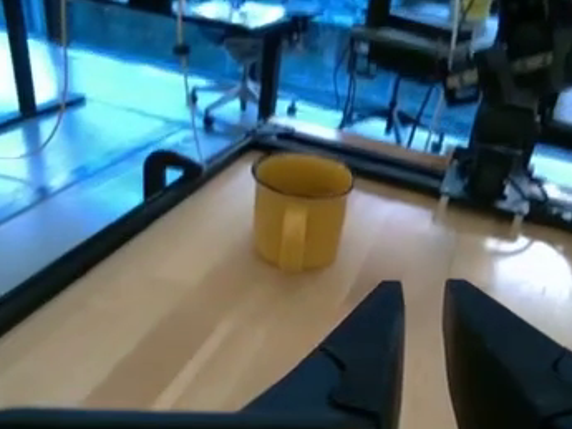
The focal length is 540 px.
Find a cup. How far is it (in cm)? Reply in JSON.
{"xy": [302, 247], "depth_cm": 54.1}
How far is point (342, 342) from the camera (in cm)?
7.6
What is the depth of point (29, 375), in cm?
40.3
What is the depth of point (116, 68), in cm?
369.0
